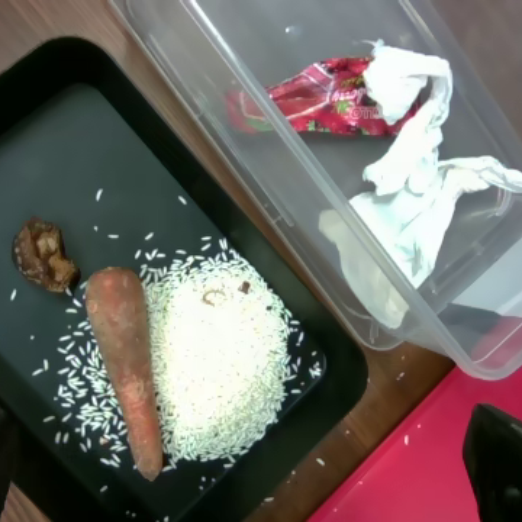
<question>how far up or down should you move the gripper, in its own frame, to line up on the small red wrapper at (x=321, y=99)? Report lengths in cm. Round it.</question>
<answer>up: 3 cm</answer>
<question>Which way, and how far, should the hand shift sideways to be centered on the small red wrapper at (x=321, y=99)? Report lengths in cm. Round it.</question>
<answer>right: 5 cm</answer>
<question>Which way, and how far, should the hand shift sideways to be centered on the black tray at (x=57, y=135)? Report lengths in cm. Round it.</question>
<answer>left: 11 cm</answer>
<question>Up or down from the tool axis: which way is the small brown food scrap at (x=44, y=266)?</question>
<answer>down</answer>
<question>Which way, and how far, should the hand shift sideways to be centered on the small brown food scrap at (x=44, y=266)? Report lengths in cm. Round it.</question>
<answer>left: 11 cm</answer>
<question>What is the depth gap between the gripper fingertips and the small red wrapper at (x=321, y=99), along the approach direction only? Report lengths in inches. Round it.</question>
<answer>10 in</answer>
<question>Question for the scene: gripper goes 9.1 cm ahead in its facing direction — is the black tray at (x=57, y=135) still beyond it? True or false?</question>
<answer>true</answer>
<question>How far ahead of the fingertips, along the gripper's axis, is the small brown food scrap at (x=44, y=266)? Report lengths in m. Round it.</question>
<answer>0.16 m</answer>
